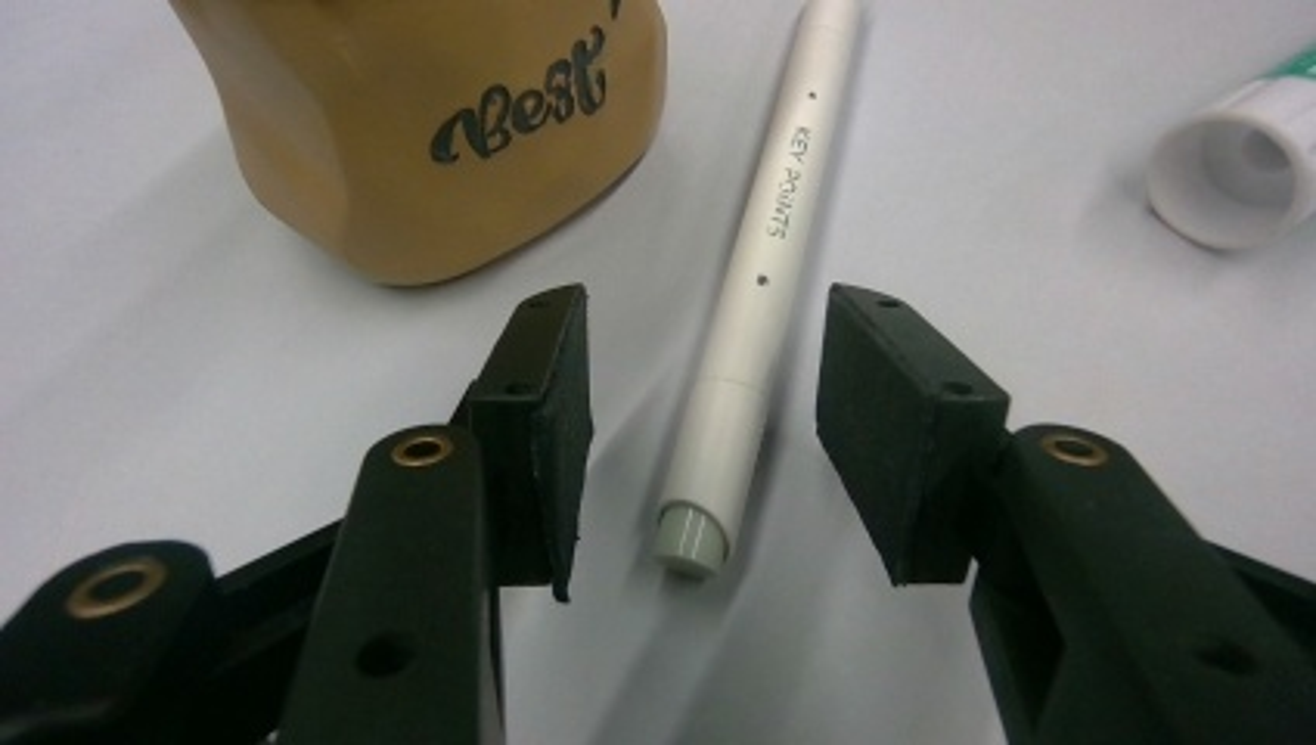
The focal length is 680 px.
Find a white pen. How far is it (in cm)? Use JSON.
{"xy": [761, 293], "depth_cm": 11.7}
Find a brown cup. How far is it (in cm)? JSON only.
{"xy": [432, 125], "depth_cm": 10.2}
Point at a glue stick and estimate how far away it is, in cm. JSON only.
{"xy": [1239, 166], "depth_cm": 11.1}
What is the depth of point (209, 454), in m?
0.120
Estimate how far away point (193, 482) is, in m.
0.118
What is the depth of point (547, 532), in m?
0.077
